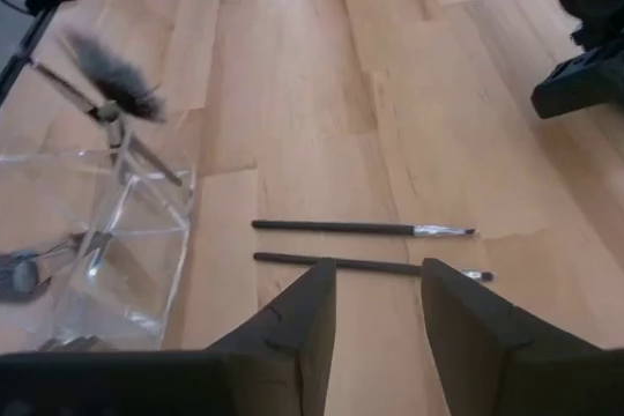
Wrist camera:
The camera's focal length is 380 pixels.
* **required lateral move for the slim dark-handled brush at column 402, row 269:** right
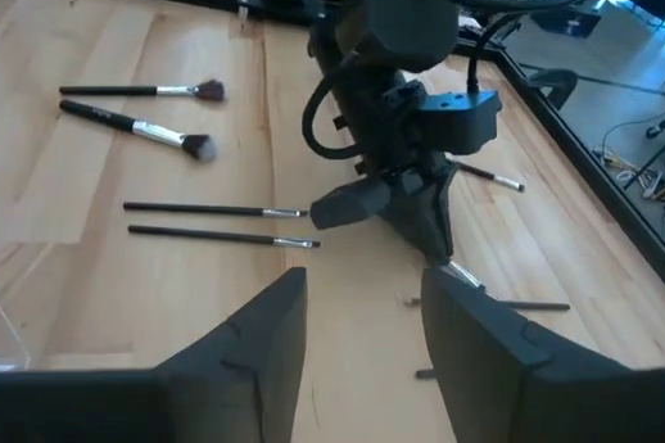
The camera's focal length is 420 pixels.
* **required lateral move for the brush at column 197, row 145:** left
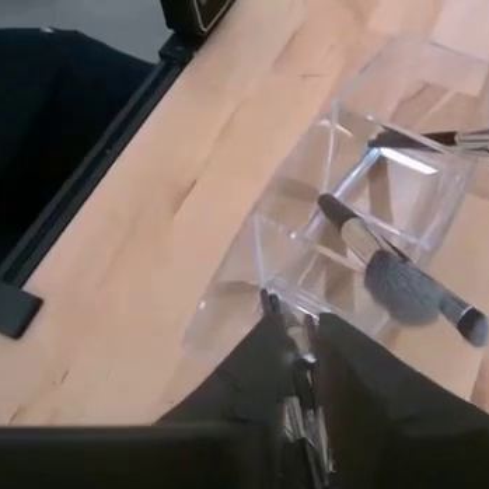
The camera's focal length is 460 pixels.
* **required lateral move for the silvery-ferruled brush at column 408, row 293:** right
